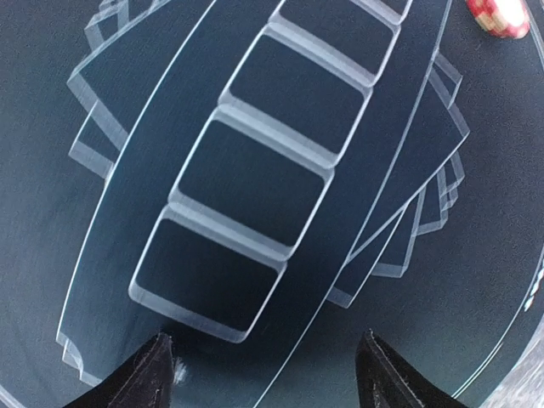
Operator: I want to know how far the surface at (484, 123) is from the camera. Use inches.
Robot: 4.3 in
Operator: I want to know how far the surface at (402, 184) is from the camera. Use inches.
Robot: 4.1 in
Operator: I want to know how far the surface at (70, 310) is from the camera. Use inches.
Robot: 3.4 in
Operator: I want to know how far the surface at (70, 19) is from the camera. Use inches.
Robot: 3.0 in
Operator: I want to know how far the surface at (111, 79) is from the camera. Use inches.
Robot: 3.2 in
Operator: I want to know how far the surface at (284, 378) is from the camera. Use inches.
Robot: 4.1 in
